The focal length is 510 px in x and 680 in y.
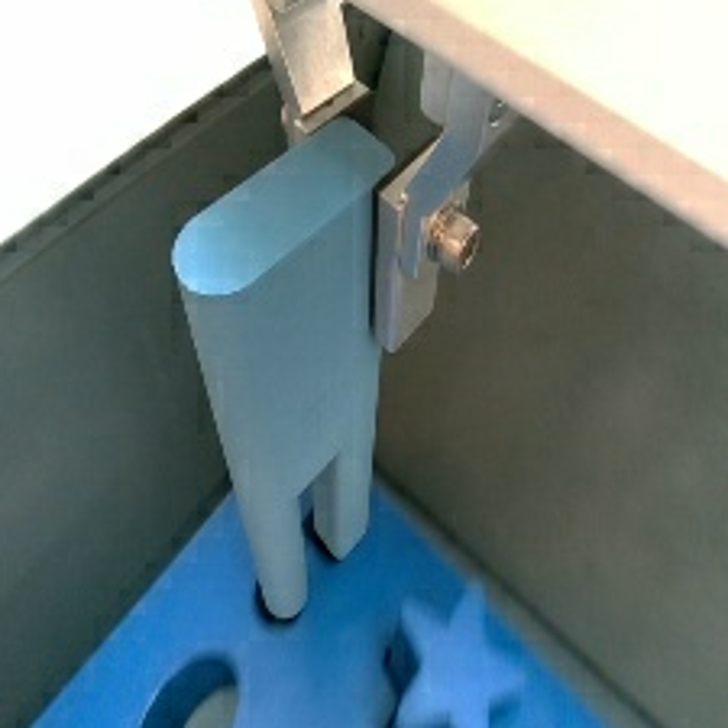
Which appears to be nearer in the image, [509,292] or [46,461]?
[46,461]

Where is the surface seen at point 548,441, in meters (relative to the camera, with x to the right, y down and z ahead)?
(0.093, 0.029, 0.257)

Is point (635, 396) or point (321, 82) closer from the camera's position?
point (321, 82)

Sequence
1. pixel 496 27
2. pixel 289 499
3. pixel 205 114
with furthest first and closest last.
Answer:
pixel 205 114, pixel 289 499, pixel 496 27

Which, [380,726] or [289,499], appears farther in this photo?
[380,726]

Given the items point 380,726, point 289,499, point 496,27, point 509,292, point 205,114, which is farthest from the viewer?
point 509,292

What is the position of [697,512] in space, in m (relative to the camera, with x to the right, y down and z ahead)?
(0.149, 0.050, 0.229)

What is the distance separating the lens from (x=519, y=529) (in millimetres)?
265

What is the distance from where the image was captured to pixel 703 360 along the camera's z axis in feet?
0.742

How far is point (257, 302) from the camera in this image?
0.361ft

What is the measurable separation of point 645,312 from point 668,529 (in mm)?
75

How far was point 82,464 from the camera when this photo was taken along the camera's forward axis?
0.219 metres

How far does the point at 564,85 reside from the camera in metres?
0.066

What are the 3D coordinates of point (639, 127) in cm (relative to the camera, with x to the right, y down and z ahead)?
(3.3, -2.1, 6.2)

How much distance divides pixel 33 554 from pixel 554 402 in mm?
248

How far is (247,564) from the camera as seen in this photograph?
0.222m

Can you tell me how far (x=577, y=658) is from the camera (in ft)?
0.839

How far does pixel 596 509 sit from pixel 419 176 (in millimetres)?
188

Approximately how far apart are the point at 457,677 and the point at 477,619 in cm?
1.6

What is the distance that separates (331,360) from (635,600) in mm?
189

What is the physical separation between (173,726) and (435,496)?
0.514ft

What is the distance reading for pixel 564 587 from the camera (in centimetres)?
25.5

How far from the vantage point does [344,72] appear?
0.445ft
